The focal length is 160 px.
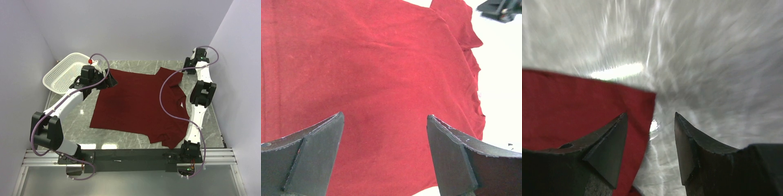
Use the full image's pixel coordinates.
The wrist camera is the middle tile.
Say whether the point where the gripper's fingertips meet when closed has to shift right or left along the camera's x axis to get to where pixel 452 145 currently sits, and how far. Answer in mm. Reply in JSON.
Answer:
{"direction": "right", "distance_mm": 39}

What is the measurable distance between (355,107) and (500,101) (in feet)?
2.038

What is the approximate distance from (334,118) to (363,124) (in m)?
0.197

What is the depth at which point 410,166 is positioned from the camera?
0.379 meters

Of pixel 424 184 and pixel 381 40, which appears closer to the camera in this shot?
pixel 381 40

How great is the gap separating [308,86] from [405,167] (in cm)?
27.4

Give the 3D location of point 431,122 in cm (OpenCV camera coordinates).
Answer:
(3.4, 2.0, 13.5)

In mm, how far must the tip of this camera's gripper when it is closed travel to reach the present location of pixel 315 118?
176

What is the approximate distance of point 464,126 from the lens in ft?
1.663

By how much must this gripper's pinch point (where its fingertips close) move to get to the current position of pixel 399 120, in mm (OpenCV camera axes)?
(26, 32, 217)

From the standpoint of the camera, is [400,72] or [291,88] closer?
[291,88]

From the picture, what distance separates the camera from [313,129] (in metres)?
0.101

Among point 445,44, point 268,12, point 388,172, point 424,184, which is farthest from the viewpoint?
point 445,44

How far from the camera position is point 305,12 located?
26.9cm

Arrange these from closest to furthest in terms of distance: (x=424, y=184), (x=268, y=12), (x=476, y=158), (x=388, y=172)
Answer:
(x=476, y=158) < (x=268, y=12) < (x=388, y=172) < (x=424, y=184)

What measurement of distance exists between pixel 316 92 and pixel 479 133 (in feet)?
1.731

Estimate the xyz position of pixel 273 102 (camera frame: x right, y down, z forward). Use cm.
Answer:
(-18.0, 0.5, 24.2)

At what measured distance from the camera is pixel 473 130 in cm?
53.5

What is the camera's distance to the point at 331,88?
289 mm

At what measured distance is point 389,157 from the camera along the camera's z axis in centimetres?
34.8

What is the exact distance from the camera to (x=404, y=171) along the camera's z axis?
36.9cm

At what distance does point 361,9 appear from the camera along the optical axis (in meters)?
0.324

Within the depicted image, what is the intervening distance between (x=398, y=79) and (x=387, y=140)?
0.459 feet

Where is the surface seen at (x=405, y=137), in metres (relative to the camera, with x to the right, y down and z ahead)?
(0.034, 0.090, 0.374)

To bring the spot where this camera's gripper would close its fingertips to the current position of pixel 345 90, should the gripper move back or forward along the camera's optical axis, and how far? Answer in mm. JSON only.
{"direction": "forward", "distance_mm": 154}

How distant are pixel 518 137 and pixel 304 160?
0.850m

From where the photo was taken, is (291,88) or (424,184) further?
(424,184)
